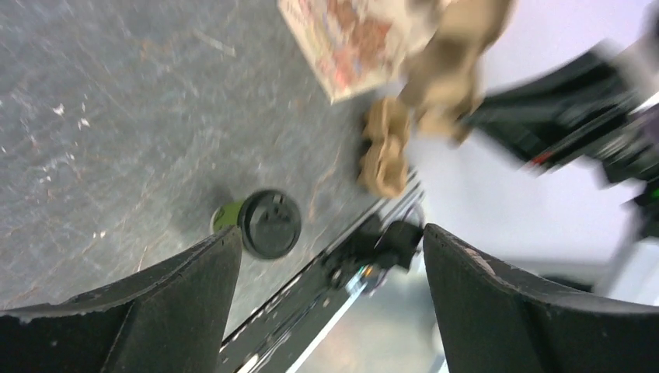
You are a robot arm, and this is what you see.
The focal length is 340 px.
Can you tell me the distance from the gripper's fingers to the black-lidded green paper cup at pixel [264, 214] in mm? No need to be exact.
272 mm
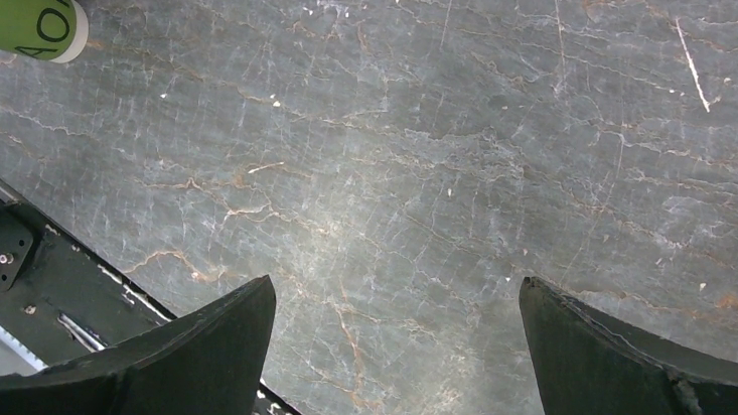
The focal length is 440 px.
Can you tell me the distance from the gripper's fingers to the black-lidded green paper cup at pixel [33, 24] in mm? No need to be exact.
417 mm
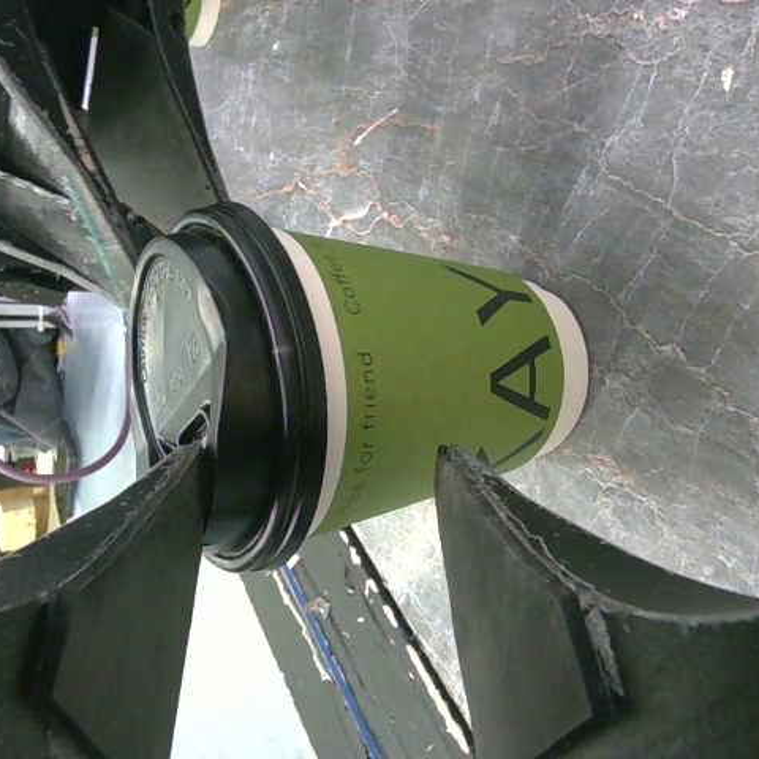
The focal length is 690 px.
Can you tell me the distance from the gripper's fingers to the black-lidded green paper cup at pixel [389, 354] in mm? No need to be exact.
28 mm
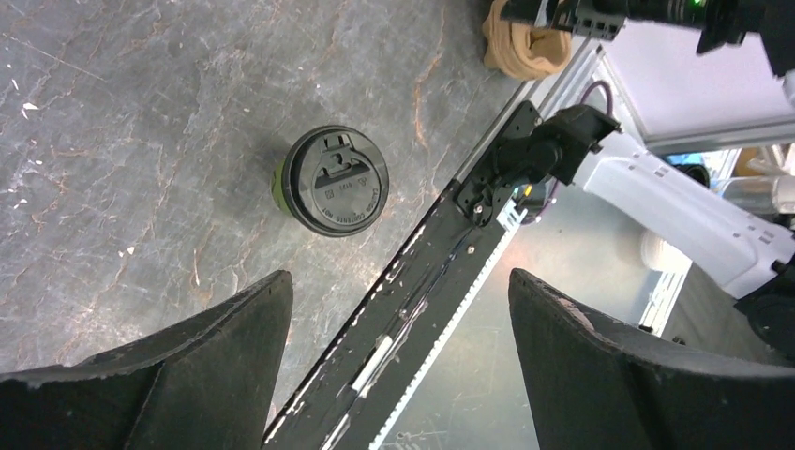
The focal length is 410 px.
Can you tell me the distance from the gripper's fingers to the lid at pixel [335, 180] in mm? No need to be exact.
184 mm
